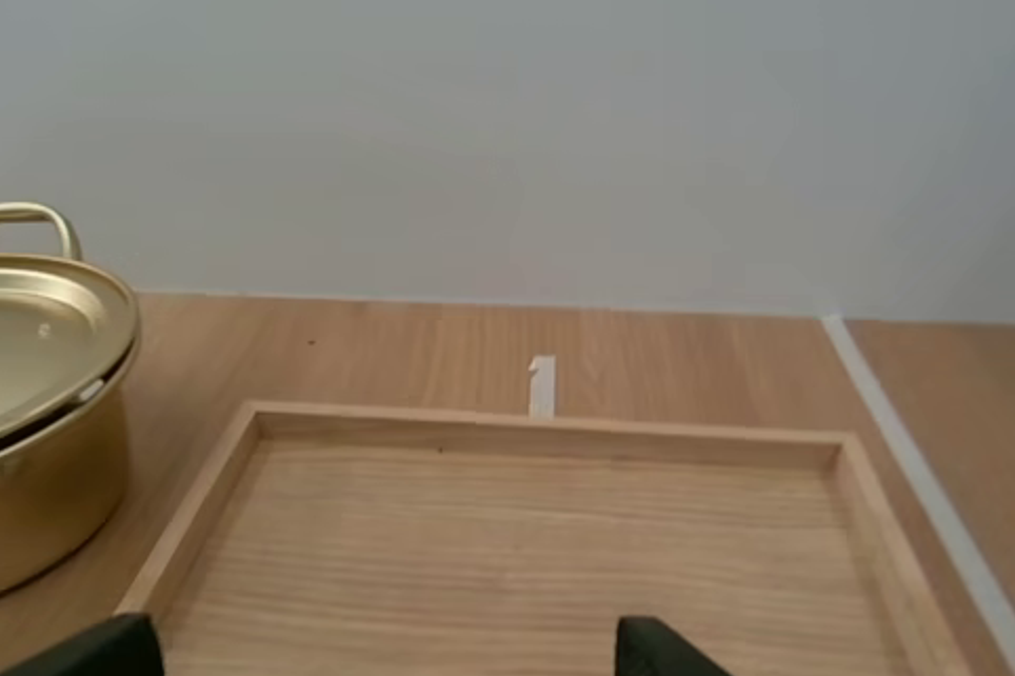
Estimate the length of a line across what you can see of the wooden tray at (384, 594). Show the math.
Real size ≈ 26.2 cm
Opposite edges: (132, 588), (950, 633)
Size in the image = sqrt((950 - 132)^2 + (633 - 588)^2) = 819 px
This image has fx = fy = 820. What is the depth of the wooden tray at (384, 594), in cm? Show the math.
Distance from the camera = focal length * real size / size in the image = 820 * 26.2 / 819 = 26.2 cm
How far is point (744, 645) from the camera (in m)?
0.267
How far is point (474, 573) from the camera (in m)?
0.294
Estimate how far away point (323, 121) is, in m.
0.435
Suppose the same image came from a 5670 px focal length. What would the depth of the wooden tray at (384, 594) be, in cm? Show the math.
Distance from the camera = focal length * real size / size in the image = 5670 * 26.2 / 819 = 181.4 cm
